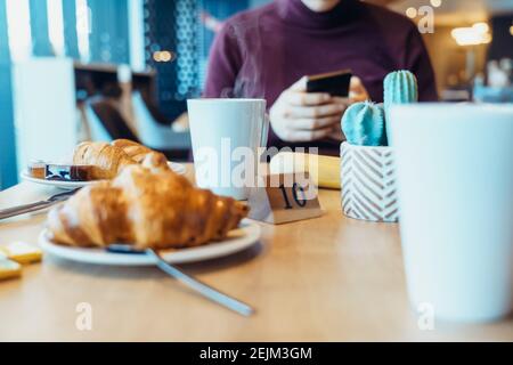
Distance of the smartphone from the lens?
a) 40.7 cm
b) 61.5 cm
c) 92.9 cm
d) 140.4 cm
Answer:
d
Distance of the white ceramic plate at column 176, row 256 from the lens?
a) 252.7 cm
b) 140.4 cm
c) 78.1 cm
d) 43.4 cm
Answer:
c
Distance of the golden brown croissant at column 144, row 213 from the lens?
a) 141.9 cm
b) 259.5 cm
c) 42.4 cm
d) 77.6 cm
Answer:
d
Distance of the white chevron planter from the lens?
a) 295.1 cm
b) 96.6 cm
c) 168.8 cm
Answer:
b
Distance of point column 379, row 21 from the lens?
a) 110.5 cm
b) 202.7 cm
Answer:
b
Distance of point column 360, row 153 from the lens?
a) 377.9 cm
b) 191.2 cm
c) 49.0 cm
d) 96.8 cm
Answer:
d
